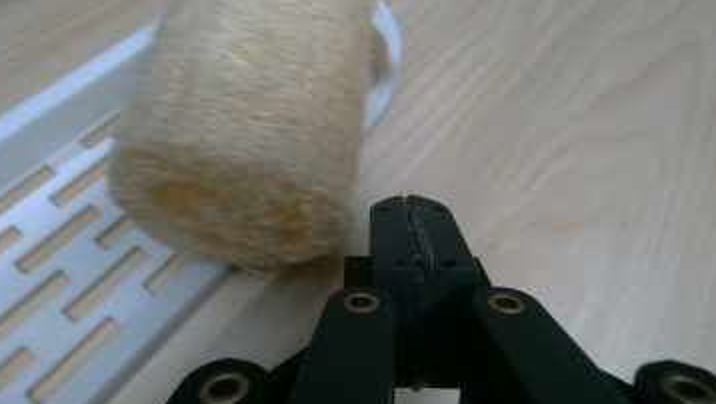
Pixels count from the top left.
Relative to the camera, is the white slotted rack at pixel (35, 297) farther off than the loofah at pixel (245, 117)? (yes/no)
yes
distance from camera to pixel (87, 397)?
Measured from the camera, pixel (87, 397) is 9.5 centimeters away.
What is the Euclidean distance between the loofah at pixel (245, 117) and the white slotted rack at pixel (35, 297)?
The loofah at pixel (245, 117) and the white slotted rack at pixel (35, 297) sit about 7.4 centimeters from each other.
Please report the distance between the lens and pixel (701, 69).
From the lens, pixel (701, 69) is about 16.9 centimeters away.
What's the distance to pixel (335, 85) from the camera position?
The z-distance from the camera to pixel (335, 85) is 8.8 centimeters.
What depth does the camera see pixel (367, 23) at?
Pixel (367, 23) lies at roughly 10.5 centimeters from the camera.
